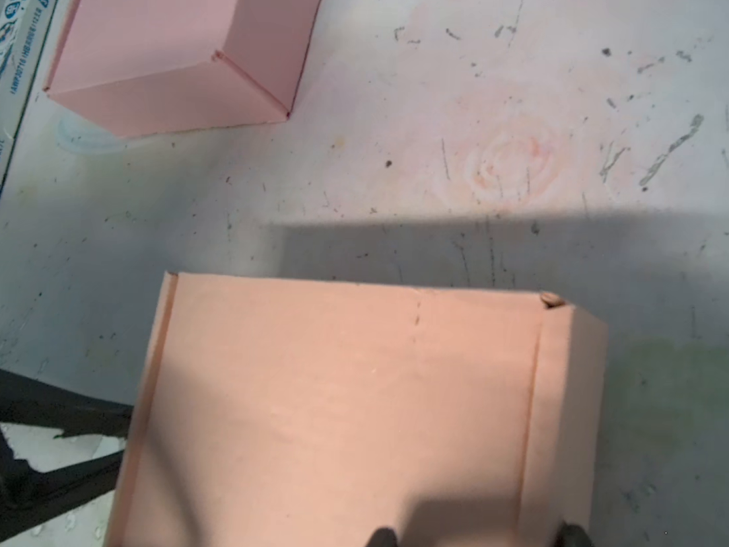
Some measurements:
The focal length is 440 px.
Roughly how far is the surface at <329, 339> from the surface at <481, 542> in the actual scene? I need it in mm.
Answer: 60 mm.
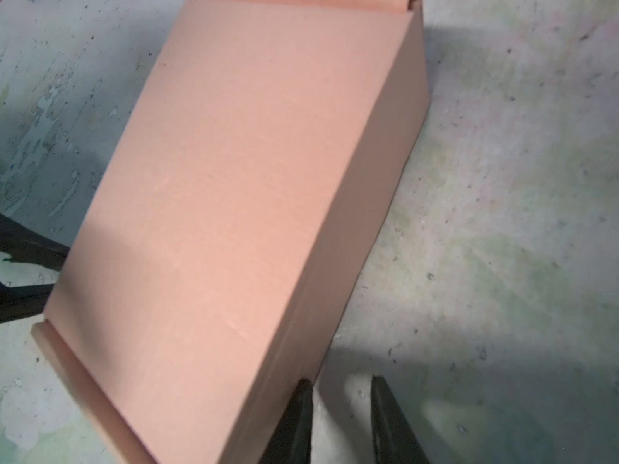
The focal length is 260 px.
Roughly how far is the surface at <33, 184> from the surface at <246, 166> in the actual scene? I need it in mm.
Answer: 245 mm.
